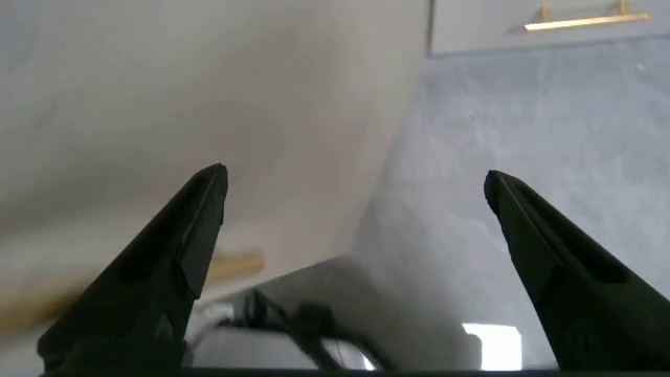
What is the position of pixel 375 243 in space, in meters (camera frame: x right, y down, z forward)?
(0.090, 0.117, 0.725)

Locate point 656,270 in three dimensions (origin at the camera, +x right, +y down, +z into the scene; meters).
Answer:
(0.561, 0.143, 0.586)

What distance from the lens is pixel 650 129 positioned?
2.003 feet

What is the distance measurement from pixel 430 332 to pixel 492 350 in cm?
11.4

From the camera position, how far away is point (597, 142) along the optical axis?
63.1 cm

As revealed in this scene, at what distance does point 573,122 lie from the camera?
0.646m

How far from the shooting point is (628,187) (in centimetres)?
61.0

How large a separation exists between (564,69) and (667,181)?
10.49 inches

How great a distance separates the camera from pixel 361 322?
711mm

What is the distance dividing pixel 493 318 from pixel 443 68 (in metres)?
0.516

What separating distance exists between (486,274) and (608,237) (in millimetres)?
221

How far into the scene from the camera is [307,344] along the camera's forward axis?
1.705 feet

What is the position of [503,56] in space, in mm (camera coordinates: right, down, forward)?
(350, -272, 699)

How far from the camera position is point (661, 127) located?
1.992 ft

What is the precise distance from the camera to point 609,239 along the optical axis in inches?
24.05

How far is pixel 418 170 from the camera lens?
0.720 metres

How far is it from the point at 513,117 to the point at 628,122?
0.633ft

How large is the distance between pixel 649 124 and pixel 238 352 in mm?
805
